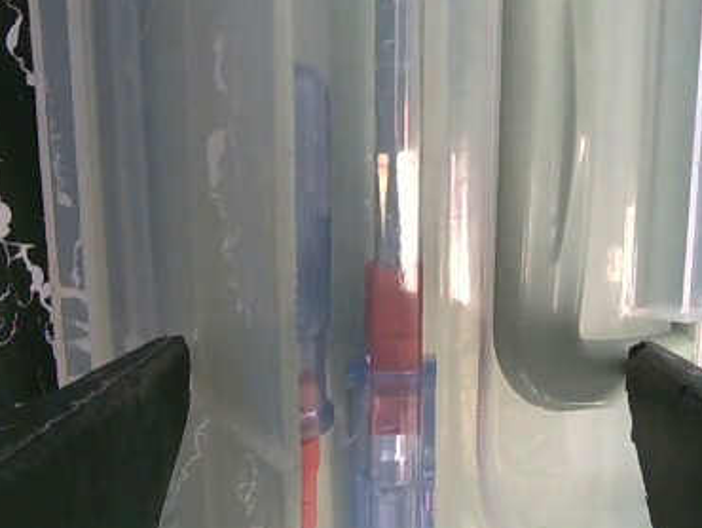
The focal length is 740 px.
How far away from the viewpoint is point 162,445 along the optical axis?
136 millimetres

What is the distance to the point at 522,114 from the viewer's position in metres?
0.13

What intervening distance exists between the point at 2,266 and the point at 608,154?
0.24 metres

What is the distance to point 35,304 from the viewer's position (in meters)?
0.30

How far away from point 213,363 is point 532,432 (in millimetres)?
67

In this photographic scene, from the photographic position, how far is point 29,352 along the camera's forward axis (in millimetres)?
299

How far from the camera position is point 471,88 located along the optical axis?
133mm

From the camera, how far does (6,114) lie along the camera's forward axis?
282mm

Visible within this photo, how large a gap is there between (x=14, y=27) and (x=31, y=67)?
1.5cm

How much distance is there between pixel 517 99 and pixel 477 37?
0.52 inches

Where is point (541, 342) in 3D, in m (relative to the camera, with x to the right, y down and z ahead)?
(0.037, 0.015, 0.142)

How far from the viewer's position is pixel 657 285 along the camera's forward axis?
14.7 cm

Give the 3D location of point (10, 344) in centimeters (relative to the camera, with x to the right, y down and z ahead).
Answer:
(-13.0, 3.1, 29.5)

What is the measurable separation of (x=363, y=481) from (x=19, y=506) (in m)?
0.07

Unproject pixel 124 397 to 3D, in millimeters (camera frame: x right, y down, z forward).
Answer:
(-35, 21, 120)

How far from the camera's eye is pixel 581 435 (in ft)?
0.52

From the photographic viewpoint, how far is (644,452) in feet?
0.43
